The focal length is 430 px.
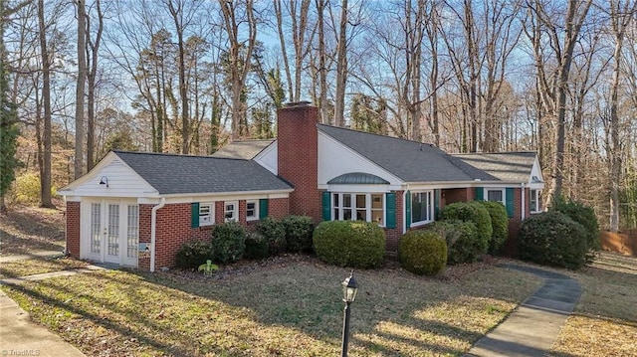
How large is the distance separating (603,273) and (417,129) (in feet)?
48.8

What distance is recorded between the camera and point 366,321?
833 cm

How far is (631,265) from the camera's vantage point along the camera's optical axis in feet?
69.6

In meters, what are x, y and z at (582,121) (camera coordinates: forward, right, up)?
(32.53, 19.98, 4.29)

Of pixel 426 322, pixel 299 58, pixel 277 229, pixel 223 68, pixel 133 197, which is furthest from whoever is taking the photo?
pixel 223 68

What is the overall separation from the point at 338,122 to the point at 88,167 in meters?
15.6

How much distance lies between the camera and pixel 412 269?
44.3ft

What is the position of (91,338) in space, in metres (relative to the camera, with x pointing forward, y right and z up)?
(6.99, -3.70, -2.60)

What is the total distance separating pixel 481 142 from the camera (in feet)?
116

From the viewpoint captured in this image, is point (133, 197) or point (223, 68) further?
point (223, 68)

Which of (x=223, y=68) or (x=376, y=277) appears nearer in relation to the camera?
(x=376, y=277)

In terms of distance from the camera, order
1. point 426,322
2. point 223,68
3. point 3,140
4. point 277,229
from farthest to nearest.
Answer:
point 223,68, point 3,140, point 277,229, point 426,322

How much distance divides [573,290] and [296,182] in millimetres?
9912

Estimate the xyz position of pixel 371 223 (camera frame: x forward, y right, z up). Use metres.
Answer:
(14.22, 1.76, -1.48)

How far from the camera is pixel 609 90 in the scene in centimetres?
3045

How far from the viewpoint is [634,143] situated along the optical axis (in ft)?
104

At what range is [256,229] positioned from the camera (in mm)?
14578

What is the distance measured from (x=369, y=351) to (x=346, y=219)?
383 inches

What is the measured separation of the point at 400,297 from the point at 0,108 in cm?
1945

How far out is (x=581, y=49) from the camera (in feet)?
85.2

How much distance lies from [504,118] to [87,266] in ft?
105

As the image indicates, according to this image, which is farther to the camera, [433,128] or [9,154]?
[433,128]

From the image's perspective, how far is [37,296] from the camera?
916cm
